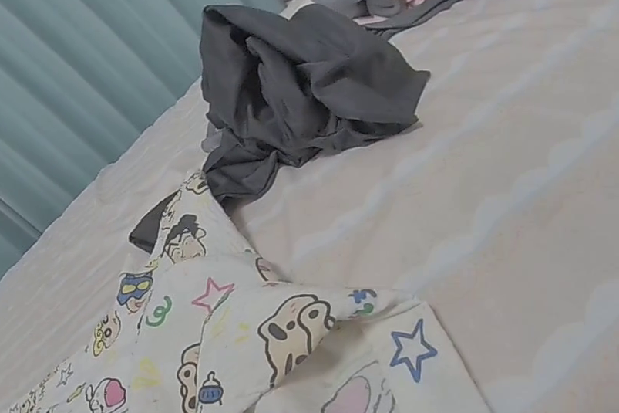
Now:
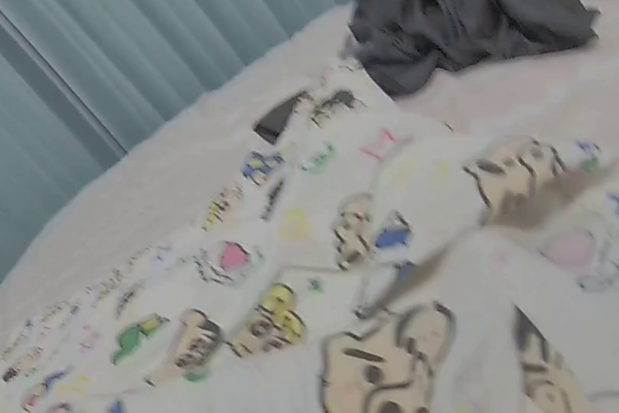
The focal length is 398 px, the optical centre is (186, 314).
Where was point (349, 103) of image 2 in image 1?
[193, 231]
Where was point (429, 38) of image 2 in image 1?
[265, 141]
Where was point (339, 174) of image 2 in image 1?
[178, 324]
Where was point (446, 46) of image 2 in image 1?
[283, 146]
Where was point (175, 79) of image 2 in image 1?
[75, 154]
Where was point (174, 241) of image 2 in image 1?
[73, 365]
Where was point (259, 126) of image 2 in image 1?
[134, 236]
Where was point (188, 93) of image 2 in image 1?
[89, 166]
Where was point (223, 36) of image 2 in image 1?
[115, 107]
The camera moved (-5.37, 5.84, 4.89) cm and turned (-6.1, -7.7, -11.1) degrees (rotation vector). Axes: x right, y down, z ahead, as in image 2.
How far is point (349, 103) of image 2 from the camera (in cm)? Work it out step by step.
Same point in image 1: (193, 231)
Lens distortion: too large to triangulate
Depth by eye ≈ 24.9 cm
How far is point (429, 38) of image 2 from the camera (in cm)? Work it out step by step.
Same point in image 1: (265, 141)
Lens distortion: too large to triangulate
Depth by eye ≈ 25.1 cm
